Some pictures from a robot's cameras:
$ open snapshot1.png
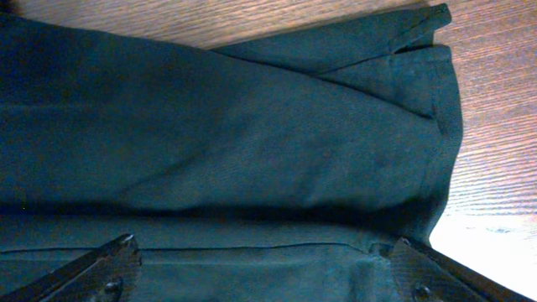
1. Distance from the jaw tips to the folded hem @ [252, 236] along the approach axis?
about 8.9 centimeters
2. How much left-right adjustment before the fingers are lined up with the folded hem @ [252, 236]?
left: 1.1 centimeters
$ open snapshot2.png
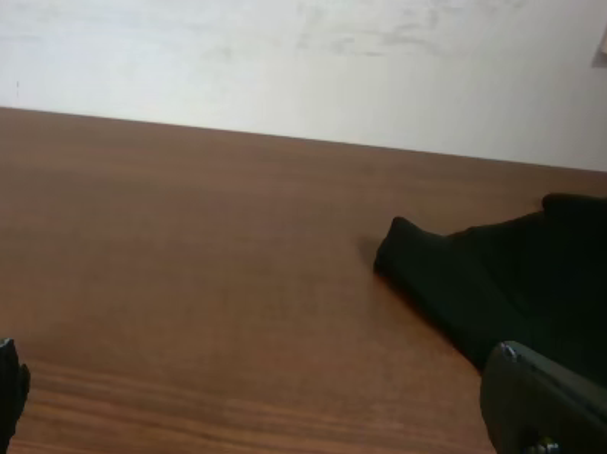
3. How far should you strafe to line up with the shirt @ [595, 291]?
right: 27.6 centimeters
